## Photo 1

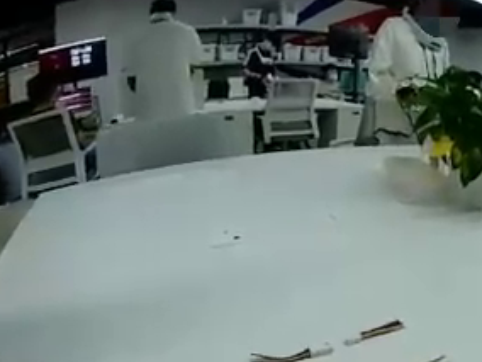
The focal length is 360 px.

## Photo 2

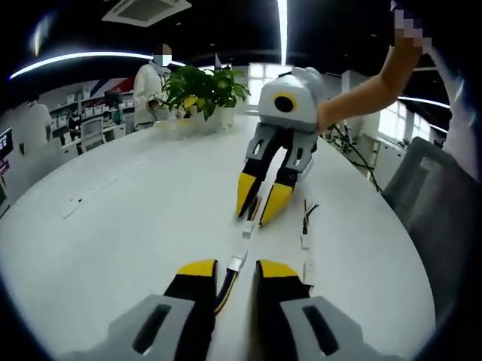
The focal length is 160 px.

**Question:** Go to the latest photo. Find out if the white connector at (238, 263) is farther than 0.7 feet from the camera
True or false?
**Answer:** false

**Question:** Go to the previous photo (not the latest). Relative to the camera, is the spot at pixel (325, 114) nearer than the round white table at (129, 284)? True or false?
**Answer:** false

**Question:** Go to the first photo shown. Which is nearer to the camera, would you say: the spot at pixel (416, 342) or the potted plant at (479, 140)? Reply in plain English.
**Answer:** Closer: the spot at pixel (416, 342)

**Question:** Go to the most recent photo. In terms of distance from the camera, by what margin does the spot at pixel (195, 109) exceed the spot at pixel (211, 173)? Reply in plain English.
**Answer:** Around 0.9 feet, I think.

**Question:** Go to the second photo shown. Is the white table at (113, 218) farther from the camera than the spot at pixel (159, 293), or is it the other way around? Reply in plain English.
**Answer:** I'd go with the white table at (113, 218).

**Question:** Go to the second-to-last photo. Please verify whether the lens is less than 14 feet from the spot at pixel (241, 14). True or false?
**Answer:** false

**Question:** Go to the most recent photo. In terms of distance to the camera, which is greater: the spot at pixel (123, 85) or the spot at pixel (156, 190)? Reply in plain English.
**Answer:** The farther one is the spot at pixel (123, 85).

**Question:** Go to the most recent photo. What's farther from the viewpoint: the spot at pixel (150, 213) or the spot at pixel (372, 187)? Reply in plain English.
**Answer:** That's the spot at pixel (372, 187).

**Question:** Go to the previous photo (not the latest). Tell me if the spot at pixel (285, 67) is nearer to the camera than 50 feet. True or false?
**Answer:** true

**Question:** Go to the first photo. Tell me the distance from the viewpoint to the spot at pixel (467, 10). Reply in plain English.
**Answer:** Its depth is about 17.8 feet.

